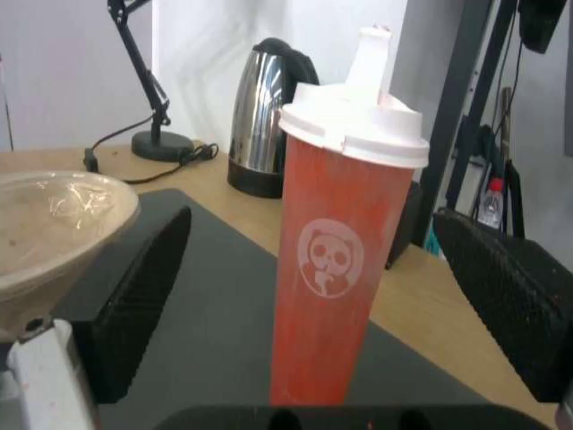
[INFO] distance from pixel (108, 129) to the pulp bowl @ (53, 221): 0.82 metres
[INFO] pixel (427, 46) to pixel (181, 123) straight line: 0.77 metres
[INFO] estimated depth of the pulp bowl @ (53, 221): 0.31 metres
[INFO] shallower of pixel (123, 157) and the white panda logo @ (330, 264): the white panda logo @ (330, 264)
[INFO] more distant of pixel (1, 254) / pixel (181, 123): pixel (181, 123)
